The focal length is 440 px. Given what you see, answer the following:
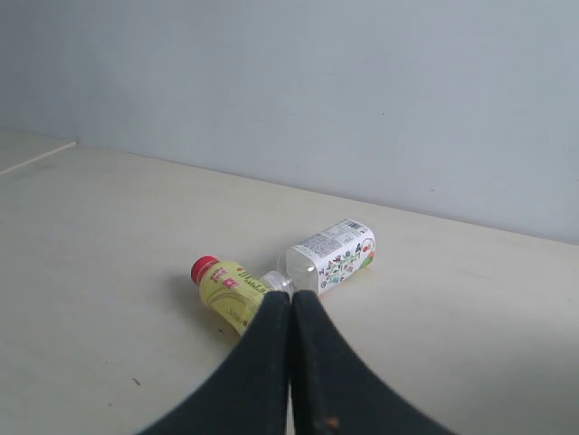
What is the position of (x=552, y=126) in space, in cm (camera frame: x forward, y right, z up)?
(63.5, 37.3, 10.3)

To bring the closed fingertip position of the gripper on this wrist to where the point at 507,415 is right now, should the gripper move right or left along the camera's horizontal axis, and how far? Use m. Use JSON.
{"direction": "right", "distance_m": 0.210}

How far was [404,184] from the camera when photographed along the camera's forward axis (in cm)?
77.6

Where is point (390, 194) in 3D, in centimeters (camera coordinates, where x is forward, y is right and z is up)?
(79.6, 18.3, 0.9)

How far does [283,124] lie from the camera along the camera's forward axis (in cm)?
82.8

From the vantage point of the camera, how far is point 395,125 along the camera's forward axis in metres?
0.733

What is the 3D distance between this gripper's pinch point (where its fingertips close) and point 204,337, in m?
0.436

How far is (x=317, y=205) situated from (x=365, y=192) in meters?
0.092

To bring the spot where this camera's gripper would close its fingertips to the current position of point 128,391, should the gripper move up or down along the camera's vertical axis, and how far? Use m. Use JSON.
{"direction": "down", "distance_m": 0.162}

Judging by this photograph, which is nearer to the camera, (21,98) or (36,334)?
(36,334)

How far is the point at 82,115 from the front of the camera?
1.058m

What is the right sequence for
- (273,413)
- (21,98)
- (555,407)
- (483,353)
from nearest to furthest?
(273,413) → (555,407) → (483,353) → (21,98)

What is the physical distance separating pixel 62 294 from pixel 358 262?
397 mm

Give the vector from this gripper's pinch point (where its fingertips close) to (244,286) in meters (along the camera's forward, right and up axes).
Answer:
(0.389, -0.051, -0.066)

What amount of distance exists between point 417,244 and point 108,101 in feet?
2.410

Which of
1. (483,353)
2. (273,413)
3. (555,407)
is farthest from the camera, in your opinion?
(483,353)

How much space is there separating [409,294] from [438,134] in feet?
0.885

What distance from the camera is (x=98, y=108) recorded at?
1.026m

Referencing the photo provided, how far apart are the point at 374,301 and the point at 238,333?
17.9 centimetres

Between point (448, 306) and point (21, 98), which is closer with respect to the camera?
point (448, 306)

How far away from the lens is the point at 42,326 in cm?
54.4

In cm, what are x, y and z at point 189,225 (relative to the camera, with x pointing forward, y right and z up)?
(75.5, -16.6, -4.3)

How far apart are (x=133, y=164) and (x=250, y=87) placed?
13.48 inches

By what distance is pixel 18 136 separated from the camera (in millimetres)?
1148

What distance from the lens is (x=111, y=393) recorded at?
0.458 m

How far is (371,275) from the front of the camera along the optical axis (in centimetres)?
62.6

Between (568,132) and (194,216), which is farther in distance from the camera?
(194,216)
